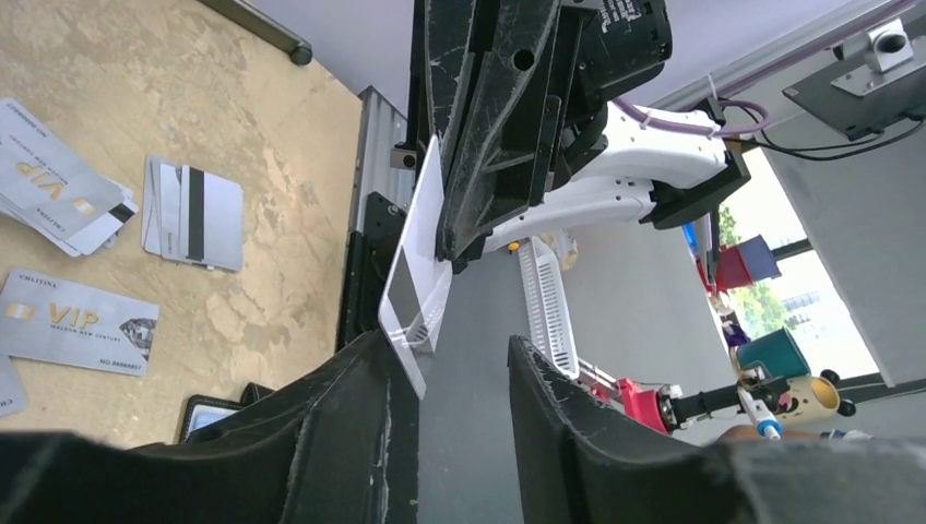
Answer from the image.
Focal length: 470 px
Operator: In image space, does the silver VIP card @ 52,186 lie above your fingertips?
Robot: yes
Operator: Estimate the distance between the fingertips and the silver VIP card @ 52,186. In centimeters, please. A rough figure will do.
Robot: 32 centimetres
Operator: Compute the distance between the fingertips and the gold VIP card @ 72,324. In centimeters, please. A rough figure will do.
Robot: 29 centimetres
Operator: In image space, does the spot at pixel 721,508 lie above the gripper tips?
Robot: no
